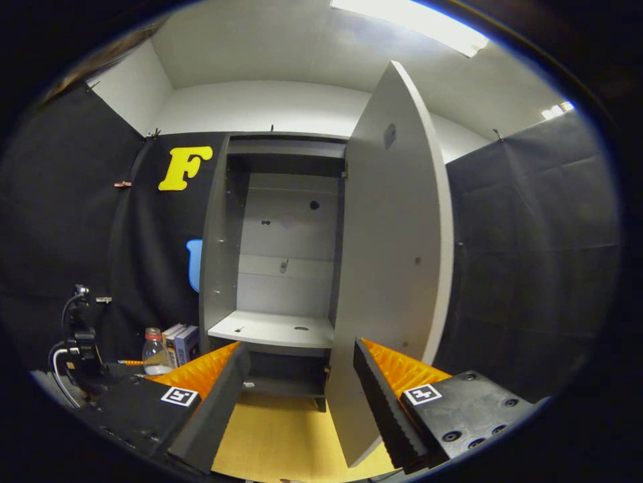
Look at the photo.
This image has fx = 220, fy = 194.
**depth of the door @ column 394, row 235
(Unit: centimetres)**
About 26.5 centimetres from the camera.

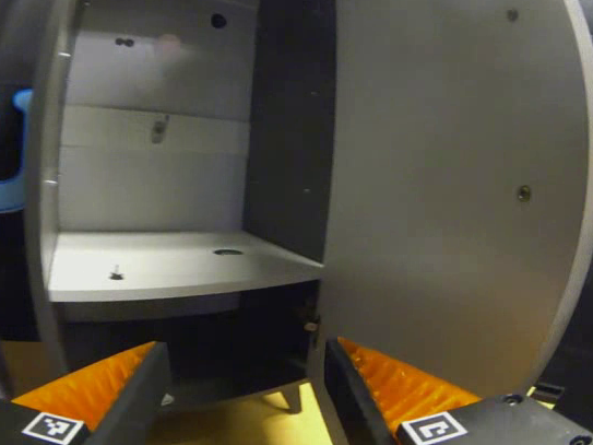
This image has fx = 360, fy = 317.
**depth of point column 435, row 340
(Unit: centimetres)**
About 33.7 centimetres from the camera.

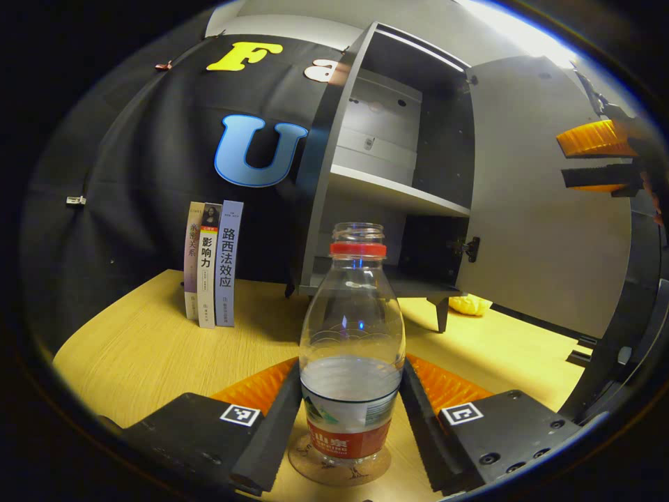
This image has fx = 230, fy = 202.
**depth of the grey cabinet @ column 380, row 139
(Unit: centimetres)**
About 63.4 centimetres from the camera.

